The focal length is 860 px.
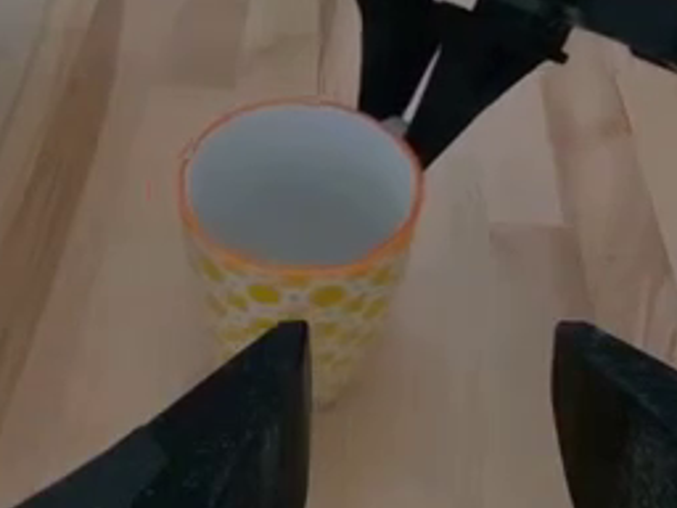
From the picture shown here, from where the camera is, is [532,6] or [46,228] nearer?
[532,6]

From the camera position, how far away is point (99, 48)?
49.7 centimetres

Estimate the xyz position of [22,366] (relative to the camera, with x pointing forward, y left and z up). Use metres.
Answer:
(0.362, 0.131, -0.046)

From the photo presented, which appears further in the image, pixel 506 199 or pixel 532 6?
pixel 506 199

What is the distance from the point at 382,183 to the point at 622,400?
24.5 cm

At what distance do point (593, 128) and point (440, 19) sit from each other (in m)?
0.204

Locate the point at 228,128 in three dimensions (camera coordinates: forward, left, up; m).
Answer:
(0.312, 0.040, 0.046)

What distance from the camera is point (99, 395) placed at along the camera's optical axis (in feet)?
1.170

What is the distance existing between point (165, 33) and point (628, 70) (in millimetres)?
287

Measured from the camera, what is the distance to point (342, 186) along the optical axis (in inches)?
13.10

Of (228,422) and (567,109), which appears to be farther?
(567,109)

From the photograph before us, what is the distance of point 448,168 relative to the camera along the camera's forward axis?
458 millimetres

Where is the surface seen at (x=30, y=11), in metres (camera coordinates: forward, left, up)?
(0.514, 0.185, 0.146)

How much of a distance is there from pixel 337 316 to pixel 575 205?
7.77 inches

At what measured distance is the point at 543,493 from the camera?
346mm

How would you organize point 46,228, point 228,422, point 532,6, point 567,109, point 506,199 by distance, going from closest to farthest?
point 228,422
point 532,6
point 46,228
point 506,199
point 567,109

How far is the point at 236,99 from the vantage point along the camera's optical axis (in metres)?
0.480

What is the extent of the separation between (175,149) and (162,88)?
50 mm

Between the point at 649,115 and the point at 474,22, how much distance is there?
0.247 meters

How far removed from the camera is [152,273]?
0.398m

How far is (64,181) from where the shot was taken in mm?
430

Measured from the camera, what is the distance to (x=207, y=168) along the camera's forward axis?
1.004 ft

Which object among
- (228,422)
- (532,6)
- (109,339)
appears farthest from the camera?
(109,339)
